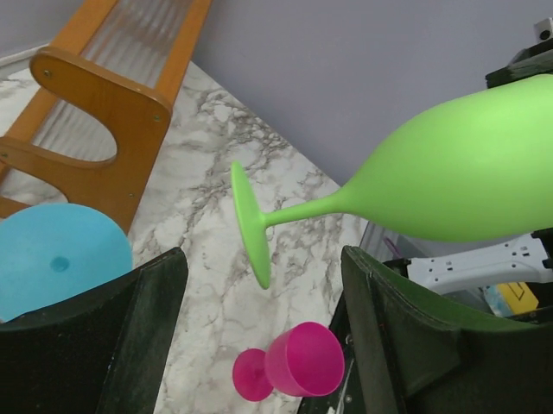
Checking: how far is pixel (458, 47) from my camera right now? Depth: 609 millimeters.
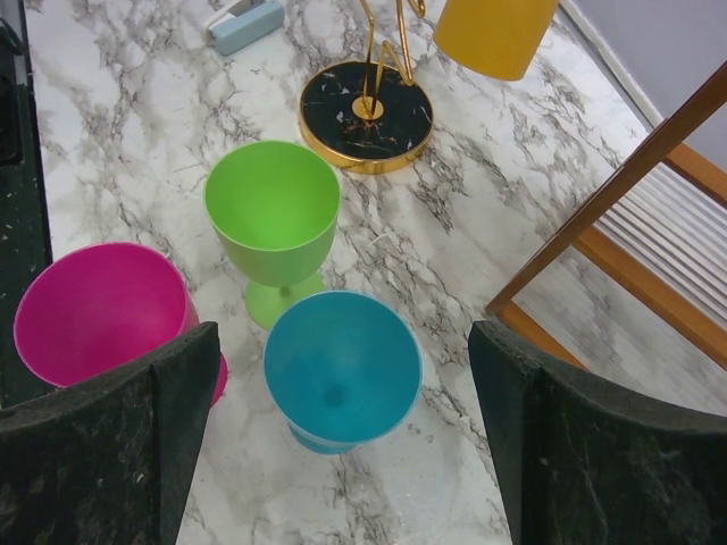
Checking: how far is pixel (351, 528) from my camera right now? Depth: 349 millimeters.
